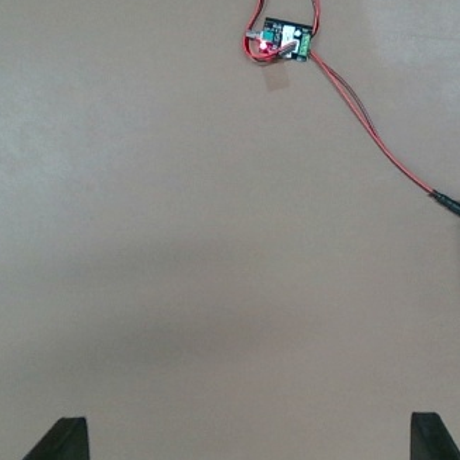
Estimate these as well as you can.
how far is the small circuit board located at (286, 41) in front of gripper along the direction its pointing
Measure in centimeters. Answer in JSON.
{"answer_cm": 39.8}

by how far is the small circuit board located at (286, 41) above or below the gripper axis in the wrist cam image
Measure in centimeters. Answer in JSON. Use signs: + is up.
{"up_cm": 20.7}

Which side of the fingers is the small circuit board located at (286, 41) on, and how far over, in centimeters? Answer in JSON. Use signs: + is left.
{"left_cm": -0.9}

